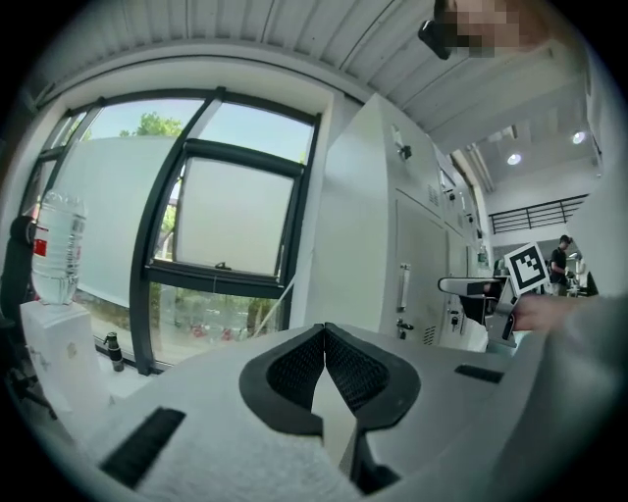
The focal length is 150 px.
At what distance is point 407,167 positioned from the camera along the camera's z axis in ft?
1.162

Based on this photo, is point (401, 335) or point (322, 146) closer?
point (401, 335)

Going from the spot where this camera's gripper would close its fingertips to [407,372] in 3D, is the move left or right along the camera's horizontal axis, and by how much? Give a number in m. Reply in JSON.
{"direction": "right", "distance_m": 0.031}

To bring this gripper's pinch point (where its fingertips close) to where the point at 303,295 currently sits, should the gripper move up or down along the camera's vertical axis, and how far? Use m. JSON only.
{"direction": "down", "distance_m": 0.160}

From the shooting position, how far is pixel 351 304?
1.156 ft

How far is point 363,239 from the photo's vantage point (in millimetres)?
357

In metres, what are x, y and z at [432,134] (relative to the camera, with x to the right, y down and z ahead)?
(1.331, -1.363, 1.208)

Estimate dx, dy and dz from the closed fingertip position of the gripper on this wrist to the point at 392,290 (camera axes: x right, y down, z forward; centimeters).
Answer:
(14.4, 2.8, 17.0)

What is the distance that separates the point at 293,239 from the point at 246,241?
344 millimetres

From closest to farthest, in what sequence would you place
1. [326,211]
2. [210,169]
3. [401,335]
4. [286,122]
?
[401,335]
[326,211]
[210,169]
[286,122]

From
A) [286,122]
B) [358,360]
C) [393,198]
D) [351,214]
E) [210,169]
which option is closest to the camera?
[358,360]

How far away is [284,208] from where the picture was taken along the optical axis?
103.6 cm

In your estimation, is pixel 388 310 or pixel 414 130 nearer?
pixel 388 310

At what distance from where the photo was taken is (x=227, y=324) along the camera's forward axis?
0.809m

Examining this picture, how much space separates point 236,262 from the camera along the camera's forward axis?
93.4 cm

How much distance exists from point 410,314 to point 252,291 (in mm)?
771

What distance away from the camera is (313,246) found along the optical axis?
2.183 feet

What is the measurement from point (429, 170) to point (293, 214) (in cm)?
75.5

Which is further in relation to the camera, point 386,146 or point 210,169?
point 210,169

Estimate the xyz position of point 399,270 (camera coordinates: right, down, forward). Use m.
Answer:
(0.174, 0.041, 0.293)

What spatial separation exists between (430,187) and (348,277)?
0.404m

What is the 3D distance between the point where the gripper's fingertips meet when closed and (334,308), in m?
0.339

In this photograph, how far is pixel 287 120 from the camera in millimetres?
1046

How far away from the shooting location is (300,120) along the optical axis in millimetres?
1072

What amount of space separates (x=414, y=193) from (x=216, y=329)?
121.6 centimetres

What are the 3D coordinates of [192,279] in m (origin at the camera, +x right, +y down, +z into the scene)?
(-0.700, 0.162, 0.677)

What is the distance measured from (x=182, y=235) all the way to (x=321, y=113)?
1526 mm
